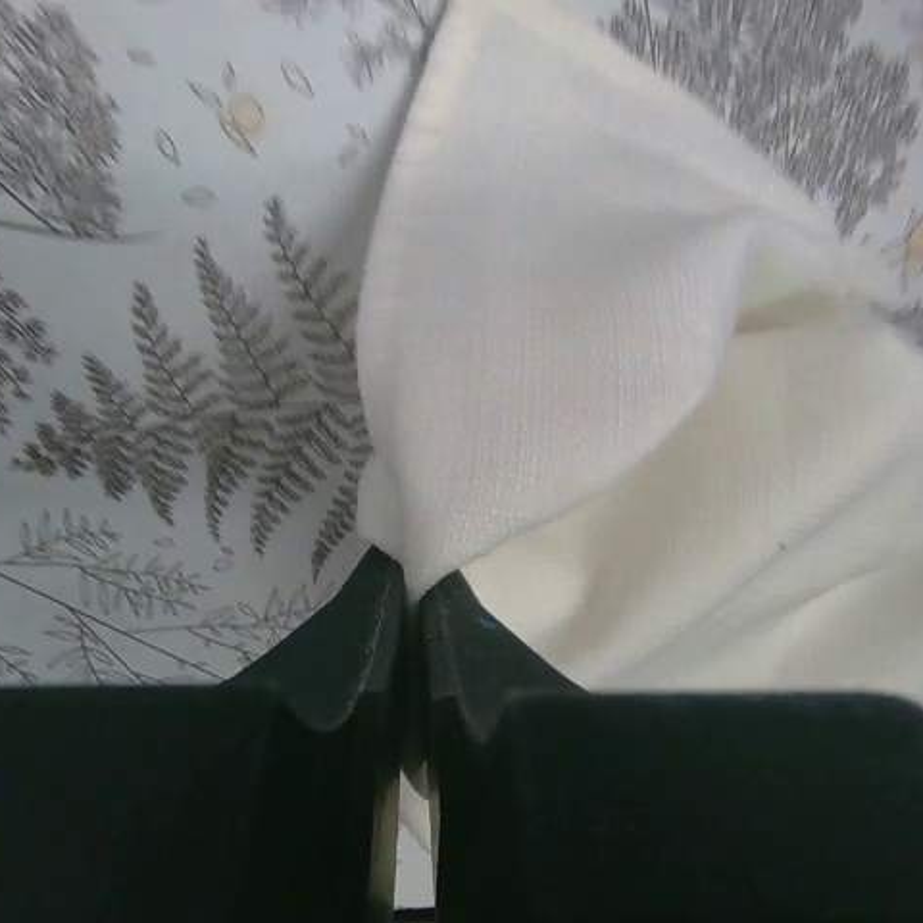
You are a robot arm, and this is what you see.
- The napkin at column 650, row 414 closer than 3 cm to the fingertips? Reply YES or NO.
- NO
